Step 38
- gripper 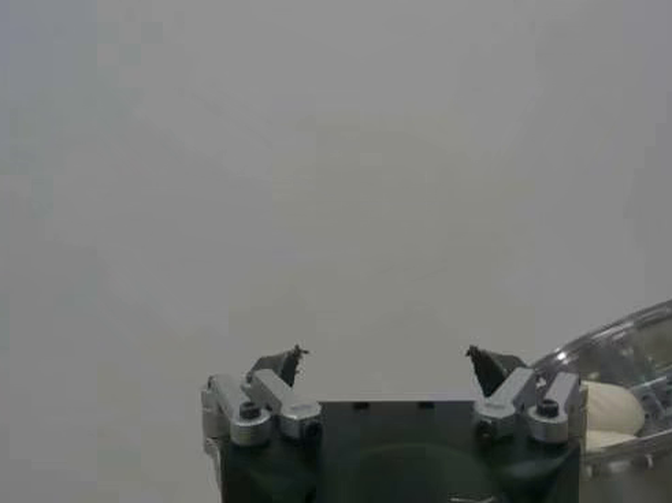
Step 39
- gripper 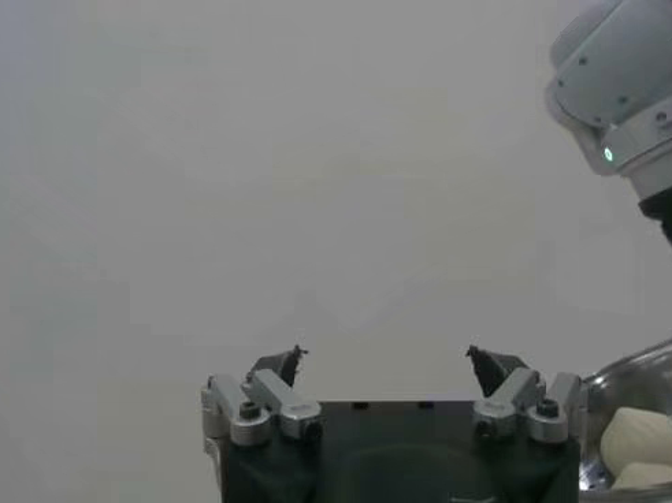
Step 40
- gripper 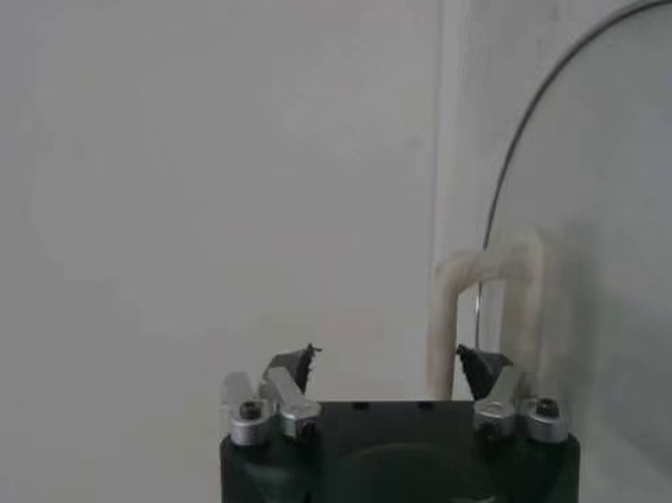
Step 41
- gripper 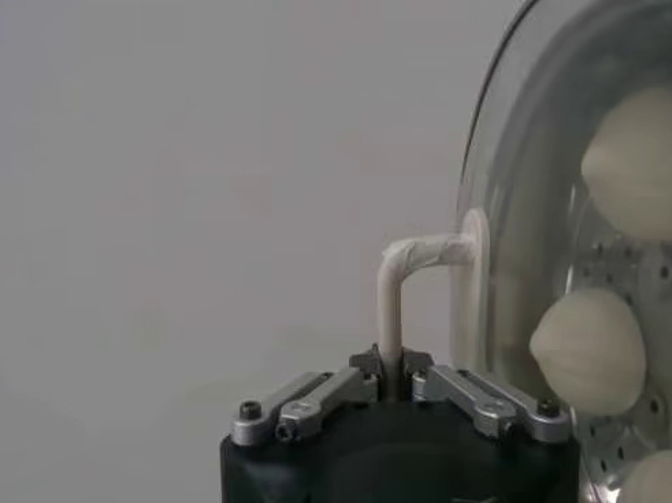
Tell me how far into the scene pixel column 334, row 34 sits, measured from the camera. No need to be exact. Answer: Roughly 51 cm from the viewpoint.
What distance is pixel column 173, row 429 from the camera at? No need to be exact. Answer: Estimated at 49 cm.
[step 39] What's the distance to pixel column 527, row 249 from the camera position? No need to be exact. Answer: Maybe 69 cm.
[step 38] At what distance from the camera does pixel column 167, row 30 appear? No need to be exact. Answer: Maybe 71 cm.
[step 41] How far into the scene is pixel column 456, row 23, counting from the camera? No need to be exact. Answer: 51 cm, roughly.
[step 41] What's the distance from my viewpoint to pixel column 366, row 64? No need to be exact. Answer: Depth: 51 cm.
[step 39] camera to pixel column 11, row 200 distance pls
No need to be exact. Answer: 68 cm from the camera.
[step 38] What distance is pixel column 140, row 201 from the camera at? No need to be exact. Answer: Roughly 67 cm from the viewpoint.
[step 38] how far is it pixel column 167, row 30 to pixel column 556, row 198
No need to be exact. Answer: I get 67 cm.
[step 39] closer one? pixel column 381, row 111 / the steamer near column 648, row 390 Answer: It's the steamer near column 648, row 390.
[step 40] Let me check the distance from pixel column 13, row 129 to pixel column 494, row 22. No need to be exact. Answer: Looks like 53 cm.
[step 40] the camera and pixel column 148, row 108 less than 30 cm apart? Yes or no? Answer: No.
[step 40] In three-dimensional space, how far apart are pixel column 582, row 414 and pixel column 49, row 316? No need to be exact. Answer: ~57 cm
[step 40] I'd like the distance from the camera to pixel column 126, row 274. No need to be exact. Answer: Roughly 55 cm.
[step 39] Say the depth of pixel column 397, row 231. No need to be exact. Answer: Depth: 69 cm.
